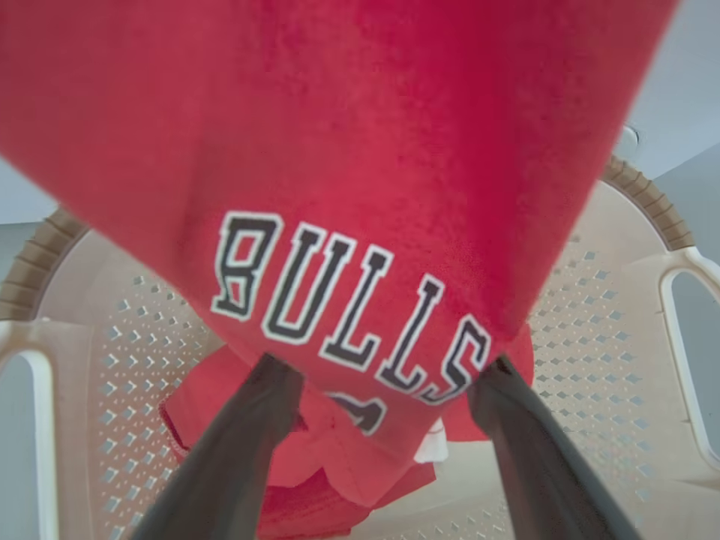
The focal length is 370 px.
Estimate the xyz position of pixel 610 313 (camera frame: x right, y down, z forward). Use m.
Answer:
(0.132, 0.023, 0.182)

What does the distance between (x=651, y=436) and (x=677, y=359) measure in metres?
0.043

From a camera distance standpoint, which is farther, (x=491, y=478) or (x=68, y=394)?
(x=491, y=478)

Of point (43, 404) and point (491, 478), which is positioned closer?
point (43, 404)

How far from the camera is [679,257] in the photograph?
0.143 meters

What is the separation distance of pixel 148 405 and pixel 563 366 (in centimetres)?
24.0

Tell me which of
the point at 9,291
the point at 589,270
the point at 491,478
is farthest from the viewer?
the point at 491,478

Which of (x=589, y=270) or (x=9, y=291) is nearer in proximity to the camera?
(x=9, y=291)

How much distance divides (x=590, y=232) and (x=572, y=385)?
0.322ft

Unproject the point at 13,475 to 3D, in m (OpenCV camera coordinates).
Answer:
(-0.221, 0.131, 0.244)

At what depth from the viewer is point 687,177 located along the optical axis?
32.7cm

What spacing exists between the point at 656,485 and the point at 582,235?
0.126 metres

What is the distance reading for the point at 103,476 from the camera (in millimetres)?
171

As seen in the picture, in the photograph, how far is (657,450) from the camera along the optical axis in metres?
0.162

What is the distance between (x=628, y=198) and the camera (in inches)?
5.85

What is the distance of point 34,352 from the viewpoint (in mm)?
147

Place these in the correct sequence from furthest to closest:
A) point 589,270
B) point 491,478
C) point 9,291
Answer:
point 491,478 > point 589,270 > point 9,291

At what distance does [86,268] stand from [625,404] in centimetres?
26.0

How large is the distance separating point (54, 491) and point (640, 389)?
0.259 m

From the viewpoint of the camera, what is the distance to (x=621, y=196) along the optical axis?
0.150m

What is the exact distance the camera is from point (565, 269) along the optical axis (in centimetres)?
20.0

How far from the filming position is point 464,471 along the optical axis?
9.73 inches

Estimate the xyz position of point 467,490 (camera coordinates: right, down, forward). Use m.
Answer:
(0.073, 0.149, 0.244)
